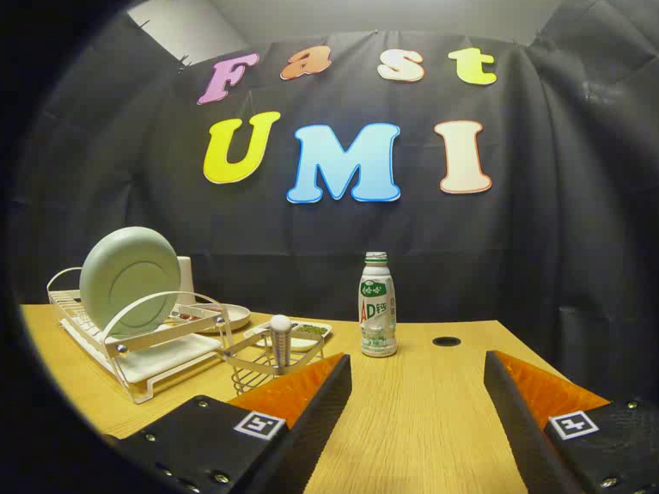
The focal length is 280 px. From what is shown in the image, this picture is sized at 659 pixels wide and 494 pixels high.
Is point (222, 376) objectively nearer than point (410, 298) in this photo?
Yes

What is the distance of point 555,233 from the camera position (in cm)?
64.5

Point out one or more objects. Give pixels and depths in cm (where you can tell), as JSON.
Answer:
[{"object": "plate", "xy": [129, 280]}, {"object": "bottle", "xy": [377, 306], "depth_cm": 43.2}, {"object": "wire basket", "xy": [257, 356]}, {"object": "rack", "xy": [133, 347]}, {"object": "table", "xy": [417, 442], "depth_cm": 17.1}]

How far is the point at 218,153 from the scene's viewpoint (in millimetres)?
1006

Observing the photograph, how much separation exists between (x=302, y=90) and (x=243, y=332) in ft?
3.294

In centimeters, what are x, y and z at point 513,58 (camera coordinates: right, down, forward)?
(72.9, -102.6, 80.5)

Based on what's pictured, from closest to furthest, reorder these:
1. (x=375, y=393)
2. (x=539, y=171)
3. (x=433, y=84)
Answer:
1. (x=375, y=393)
2. (x=539, y=171)
3. (x=433, y=84)

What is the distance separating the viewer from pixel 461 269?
2.492 ft

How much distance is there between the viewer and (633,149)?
324mm

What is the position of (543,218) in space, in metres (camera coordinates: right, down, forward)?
(0.649, -0.106, 0.682)

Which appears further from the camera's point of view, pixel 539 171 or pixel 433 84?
pixel 433 84

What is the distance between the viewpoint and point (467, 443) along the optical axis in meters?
0.150

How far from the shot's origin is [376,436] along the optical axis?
19.0 centimetres

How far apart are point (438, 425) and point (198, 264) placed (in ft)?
3.130

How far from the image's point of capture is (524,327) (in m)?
0.682

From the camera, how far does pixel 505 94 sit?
0.787m

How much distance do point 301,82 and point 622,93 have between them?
1.156 metres

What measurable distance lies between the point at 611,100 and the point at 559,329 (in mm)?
815
